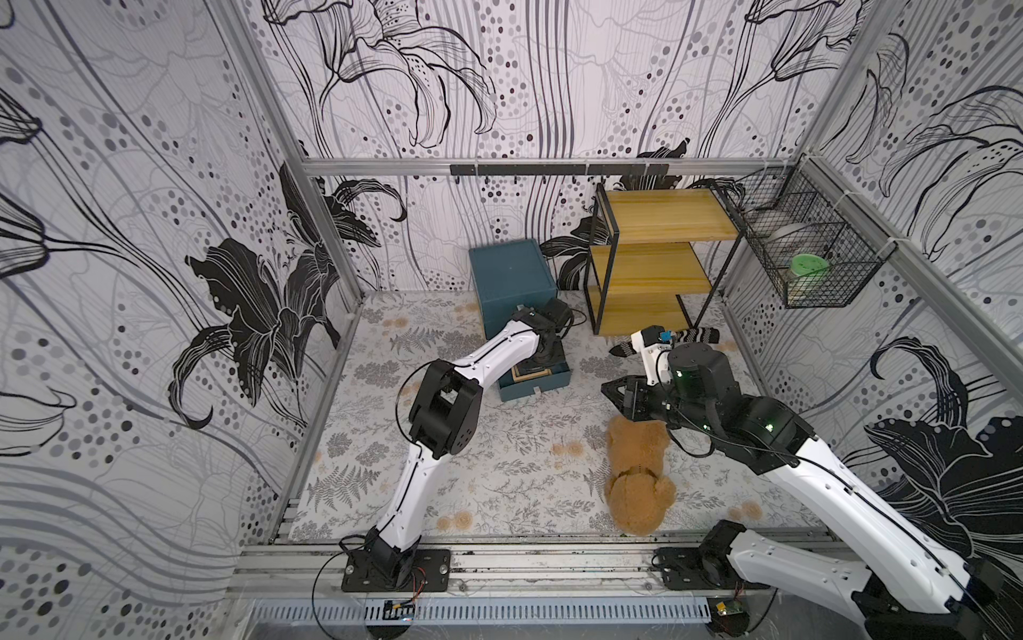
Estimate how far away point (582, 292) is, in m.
1.24
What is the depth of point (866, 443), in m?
0.77
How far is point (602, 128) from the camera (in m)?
0.89
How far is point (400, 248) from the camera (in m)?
1.15
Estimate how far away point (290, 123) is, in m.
0.86
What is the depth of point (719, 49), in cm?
77.5
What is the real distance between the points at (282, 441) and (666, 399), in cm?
85.4
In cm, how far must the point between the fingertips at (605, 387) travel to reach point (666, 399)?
13.8
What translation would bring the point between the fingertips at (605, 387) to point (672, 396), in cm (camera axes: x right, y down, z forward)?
7.0, -0.7, -12.7
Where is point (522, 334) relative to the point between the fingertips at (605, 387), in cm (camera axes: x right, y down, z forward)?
-14.5, -9.3, 0.6
